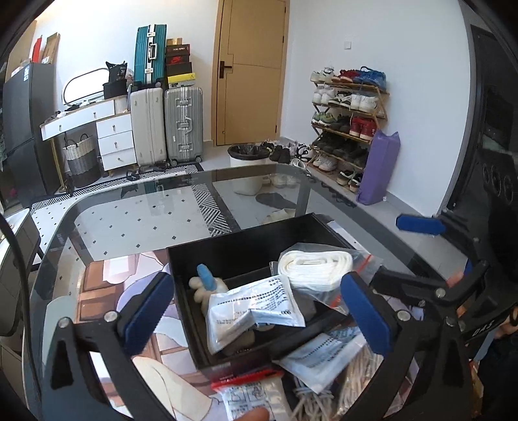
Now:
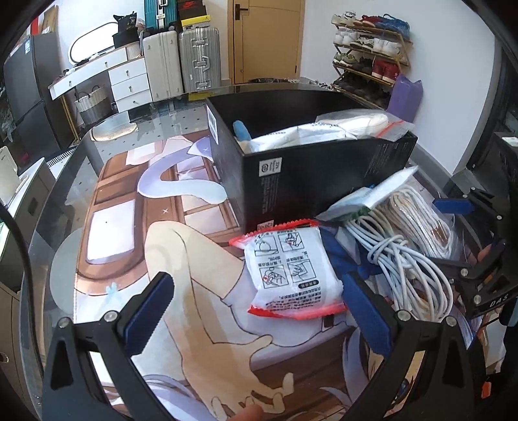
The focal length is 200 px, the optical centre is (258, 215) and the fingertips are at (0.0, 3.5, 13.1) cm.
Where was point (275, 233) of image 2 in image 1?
[244, 387]
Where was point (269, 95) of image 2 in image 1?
[233, 238]
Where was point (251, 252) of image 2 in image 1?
[225, 401]
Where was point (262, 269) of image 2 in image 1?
[233, 413]
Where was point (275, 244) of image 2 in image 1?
[243, 396]
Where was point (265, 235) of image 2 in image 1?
[236, 389]
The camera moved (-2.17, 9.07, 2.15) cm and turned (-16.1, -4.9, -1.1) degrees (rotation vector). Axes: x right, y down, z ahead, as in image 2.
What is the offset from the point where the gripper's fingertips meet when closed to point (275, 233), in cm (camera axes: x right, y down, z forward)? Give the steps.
In image 1: (244, 387)
Lens distortion: too large to triangulate
Depth by eye ≈ 12.7 cm
Right of the camera = (x - centre x) · depth / focal length = (275 - 258) · 12.7 / 200 = 1.1 cm
Down from the camera = (y - centre y) · depth / focal length = (233 - 215) · 12.7 / 200 = 1.1 cm
Offset = (right, down, depth) - fingertips = (1.1, 1.1, 12.7) - (0.0, 3.5, 13.1) = (1.1, -2.4, -0.4) cm
If I closed now, would that point be between the fingertips? no
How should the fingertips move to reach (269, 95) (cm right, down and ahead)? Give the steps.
In image 1: (233, 238)
Lens distortion: too large to triangulate
Depth by eye ≈ 18.1 cm
Right of the camera ≈ 1.2 cm
Down from the camera ≈ -12.5 cm
Offset = (right, down, depth) - fingertips = (1.2, -12.5, 18.1) - (0.0, 3.5, 13.1) = (1.2, -16.0, 5.0) cm
If I closed now, would that point be between the fingertips? no
